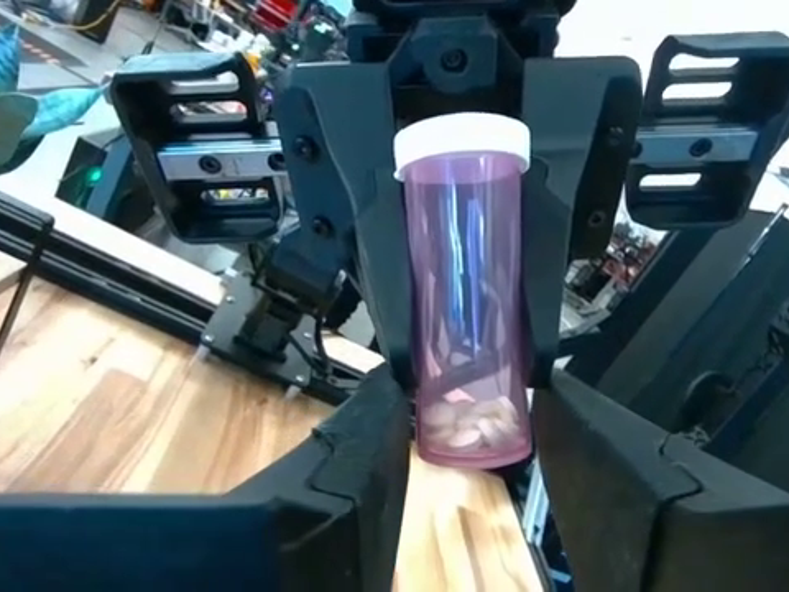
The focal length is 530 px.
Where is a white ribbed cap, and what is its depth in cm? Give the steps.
Pixel: (462, 138)
Endpoints: (395, 149), (529, 139)
Span in pixels = sqrt((529 - 395)**2 + (149 - 139)**2) = 134 px
Physical span ~ 2.7 cm
Distance = focal length * physical span / span in pixels = 530 * 2.7 / 134 = 10.7 cm
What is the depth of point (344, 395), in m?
0.635
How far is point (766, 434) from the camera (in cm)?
221.4
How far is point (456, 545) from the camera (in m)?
0.542
